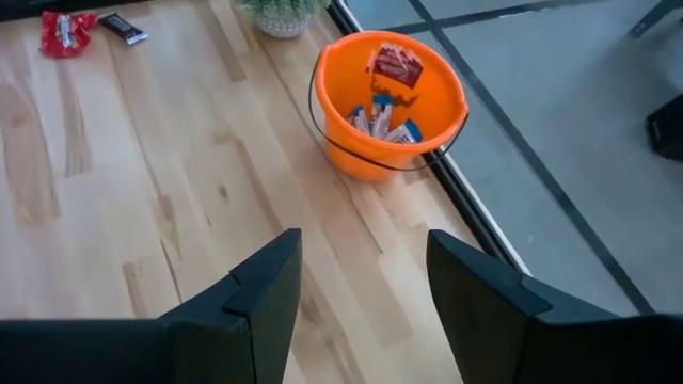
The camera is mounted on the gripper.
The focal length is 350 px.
**Camera distance of the spot at x=336, y=159 (m)? Just the number.**
0.441

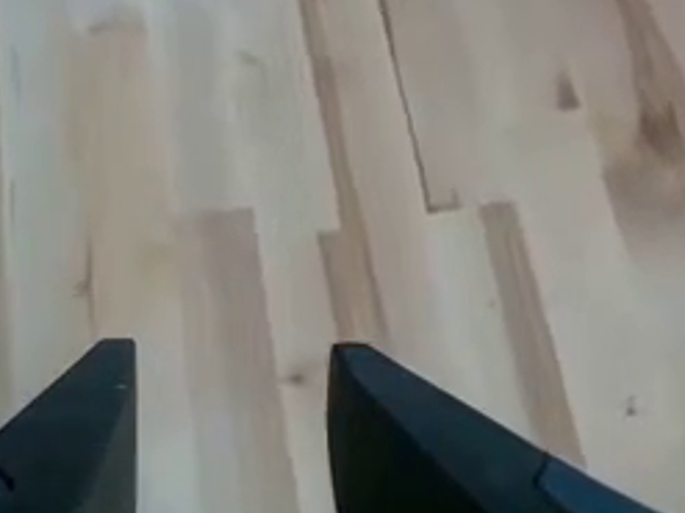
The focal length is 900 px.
**Camera distance of the spot at x=206, y=29 (m)? Just the number.**
0.504

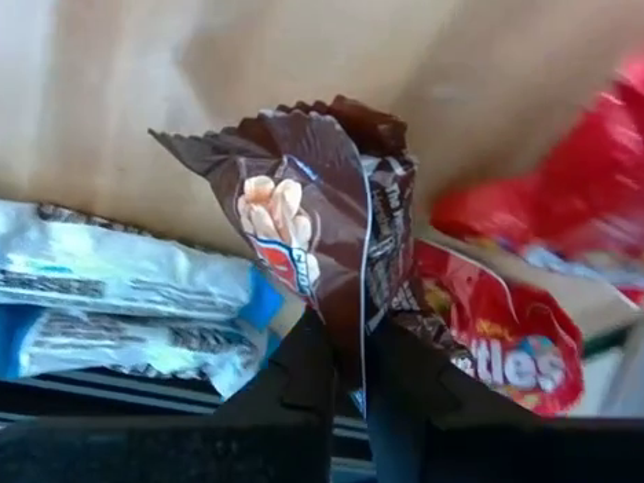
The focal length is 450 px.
**Camera distance of the spot at x=35, y=247 (m)? Just the number.**
0.096

